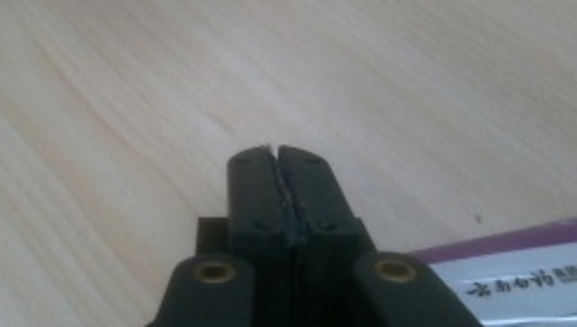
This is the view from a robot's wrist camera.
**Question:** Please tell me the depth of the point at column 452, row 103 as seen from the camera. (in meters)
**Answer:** 0.140m.

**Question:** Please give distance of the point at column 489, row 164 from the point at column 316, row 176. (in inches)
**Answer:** 2.3in.

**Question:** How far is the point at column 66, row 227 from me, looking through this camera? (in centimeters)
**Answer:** 13.2cm.

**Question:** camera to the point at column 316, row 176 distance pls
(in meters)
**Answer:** 0.096m.

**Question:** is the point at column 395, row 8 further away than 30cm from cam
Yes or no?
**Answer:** No.

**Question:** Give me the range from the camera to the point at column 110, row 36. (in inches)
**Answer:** 6.0in.

